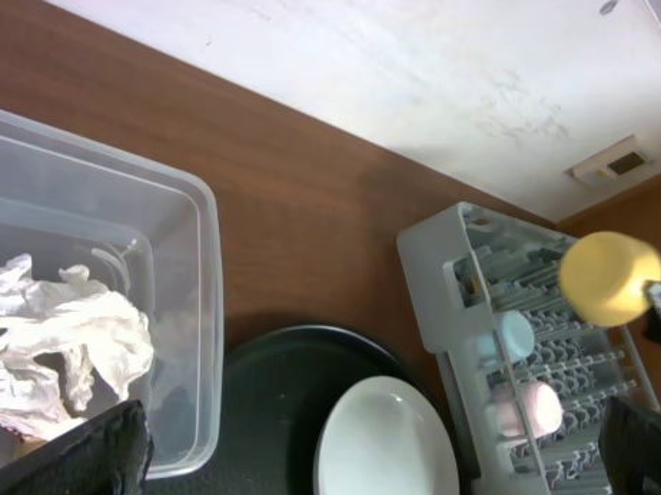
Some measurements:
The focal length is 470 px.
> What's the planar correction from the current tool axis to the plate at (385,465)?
Shift 0.3 in right and 12.3 in down.
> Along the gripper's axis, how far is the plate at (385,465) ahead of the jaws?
The plate at (385,465): 9.9 in.
